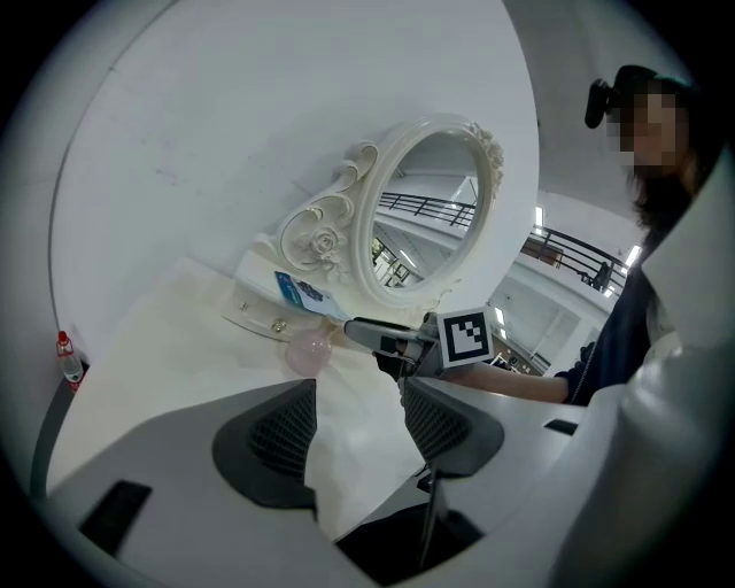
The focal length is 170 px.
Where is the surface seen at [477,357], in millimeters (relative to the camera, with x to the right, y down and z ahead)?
(130, 76, 174)

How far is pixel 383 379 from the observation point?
43.3cm

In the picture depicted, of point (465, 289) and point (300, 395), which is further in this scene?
point (465, 289)

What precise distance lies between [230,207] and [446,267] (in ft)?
2.343

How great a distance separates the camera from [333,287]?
0.436 m

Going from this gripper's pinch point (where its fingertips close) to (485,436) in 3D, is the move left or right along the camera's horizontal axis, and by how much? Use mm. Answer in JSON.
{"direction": "right", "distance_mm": 37}

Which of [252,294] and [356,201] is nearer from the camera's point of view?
[252,294]

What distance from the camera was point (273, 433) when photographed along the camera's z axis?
64 millimetres

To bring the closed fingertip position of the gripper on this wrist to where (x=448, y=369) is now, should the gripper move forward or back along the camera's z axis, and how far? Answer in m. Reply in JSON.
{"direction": "forward", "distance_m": 0.077}

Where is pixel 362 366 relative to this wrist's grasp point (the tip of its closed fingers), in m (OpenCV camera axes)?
(-0.015, 0.137, 0.314)

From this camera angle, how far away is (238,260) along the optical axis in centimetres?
32.9

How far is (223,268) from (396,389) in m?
0.525

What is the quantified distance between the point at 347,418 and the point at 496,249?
97.4 centimetres

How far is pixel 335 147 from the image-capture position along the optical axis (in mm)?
304

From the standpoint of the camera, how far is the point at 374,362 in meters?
0.491

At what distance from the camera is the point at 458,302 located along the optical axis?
79.4 centimetres

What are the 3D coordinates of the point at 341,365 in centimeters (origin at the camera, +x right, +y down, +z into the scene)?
(-5.3, 16.5, 37.0)

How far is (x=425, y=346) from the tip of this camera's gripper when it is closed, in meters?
0.119

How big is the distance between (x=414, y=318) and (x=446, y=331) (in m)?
0.498

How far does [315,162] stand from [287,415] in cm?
41.9

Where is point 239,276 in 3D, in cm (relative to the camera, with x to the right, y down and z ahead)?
(-18.6, -2.5, 22.3)

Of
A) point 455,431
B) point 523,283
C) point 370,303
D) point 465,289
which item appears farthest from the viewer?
point 523,283

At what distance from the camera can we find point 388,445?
0.786 feet

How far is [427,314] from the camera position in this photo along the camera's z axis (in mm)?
257

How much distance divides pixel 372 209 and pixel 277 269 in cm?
24.3

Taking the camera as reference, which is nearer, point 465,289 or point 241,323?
point 241,323

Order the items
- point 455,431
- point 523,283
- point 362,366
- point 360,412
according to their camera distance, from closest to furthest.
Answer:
1. point 455,431
2. point 360,412
3. point 362,366
4. point 523,283
